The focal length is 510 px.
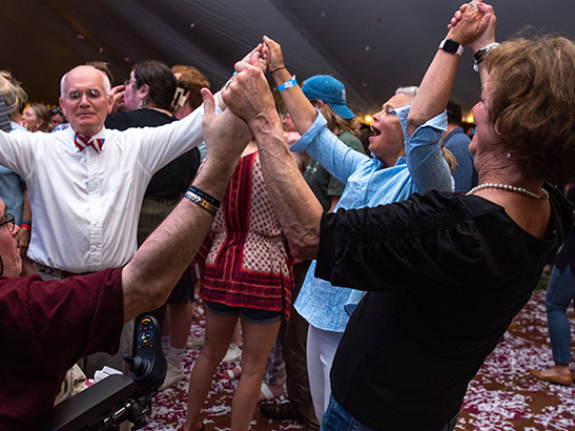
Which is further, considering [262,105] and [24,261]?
[24,261]

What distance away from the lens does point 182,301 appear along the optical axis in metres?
2.95

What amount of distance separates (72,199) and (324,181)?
132 centimetres

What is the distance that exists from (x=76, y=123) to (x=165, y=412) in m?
1.56

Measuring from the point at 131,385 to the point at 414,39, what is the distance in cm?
556

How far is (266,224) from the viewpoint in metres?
2.25

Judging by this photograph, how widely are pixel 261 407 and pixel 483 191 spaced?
217 centimetres

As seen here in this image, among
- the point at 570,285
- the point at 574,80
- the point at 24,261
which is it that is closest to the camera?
the point at 574,80

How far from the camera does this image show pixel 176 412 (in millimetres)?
2650

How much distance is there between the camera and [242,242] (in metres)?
2.27

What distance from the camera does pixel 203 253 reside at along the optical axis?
2408 millimetres

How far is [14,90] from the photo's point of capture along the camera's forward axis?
2.91 meters

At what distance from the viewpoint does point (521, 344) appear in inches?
174

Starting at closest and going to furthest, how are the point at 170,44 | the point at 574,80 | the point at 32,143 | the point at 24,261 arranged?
1. the point at 574,80
2. the point at 32,143
3. the point at 24,261
4. the point at 170,44

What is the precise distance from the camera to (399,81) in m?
6.81

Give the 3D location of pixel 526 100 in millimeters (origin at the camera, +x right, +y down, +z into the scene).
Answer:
(413, -200, 919)

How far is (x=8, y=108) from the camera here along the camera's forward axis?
2.90 meters

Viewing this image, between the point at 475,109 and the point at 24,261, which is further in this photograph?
the point at 24,261

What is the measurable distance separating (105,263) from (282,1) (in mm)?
5104

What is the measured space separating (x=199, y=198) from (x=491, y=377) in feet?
10.7

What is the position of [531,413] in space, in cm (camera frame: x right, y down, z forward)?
(142, 116, 308)

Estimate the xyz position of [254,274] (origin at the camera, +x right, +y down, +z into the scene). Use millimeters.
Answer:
(-143, 256, 2183)

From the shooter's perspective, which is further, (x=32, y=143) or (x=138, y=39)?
(x=138, y=39)
